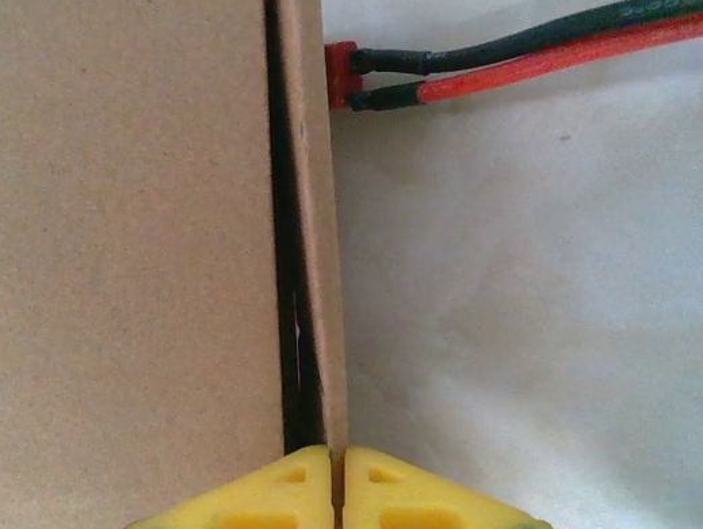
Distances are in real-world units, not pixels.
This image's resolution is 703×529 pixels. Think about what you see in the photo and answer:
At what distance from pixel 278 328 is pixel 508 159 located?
0.053 m

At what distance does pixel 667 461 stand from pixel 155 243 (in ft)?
0.301

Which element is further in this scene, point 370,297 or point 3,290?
point 370,297

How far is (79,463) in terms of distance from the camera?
94 millimetres

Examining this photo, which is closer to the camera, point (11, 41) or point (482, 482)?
point (11, 41)

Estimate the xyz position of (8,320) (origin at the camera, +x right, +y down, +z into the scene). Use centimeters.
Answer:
(-5.8, 0.9, 8.7)

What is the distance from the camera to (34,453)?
3.62 inches

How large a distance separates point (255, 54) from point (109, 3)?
2.3 centimetres

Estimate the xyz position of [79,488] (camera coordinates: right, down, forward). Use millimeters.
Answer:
(-50, 41, 95)

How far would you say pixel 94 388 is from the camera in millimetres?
92

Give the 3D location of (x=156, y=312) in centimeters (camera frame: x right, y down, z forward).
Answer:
(-3.4, 0.8, 9.2)

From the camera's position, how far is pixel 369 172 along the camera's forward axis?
12.1 cm

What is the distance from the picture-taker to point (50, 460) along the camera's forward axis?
0.305ft

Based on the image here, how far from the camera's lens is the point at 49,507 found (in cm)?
9.5

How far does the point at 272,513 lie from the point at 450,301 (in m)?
0.057

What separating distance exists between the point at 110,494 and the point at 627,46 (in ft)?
0.376

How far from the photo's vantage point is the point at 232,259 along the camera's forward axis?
9.3 cm

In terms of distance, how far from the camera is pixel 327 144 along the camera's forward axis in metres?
0.085

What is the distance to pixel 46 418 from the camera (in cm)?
9.1

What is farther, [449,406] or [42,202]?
[449,406]

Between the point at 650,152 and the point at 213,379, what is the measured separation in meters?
0.082
